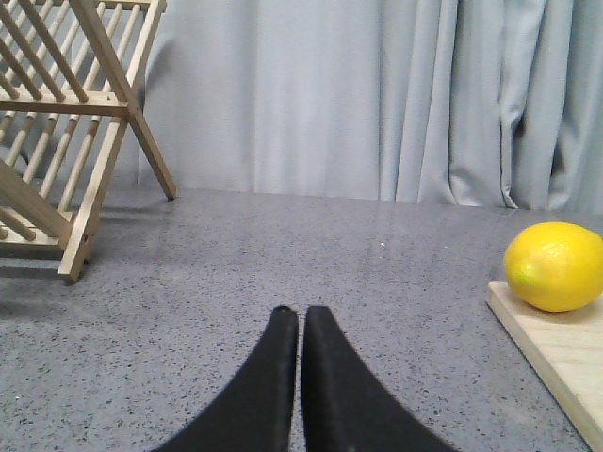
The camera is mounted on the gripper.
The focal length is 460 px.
What's the left-right and up-down distance between where the gripper is pointing and the wooden board seen at x=560, y=343?
Answer: right by 17.3 centimetres, down by 12.1 centimetres
I need to line up with the lemon. How far sideways?
Answer: right by 17.7 centimetres
How far is the lemon in front of your fingers, counting only the direction they point?
Answer: around 19.0 centimetres
In the approach direction, what's the distance between the fingertips and the wooden board seen at x=560, y=343?
Answer: around 15.9 centimetres
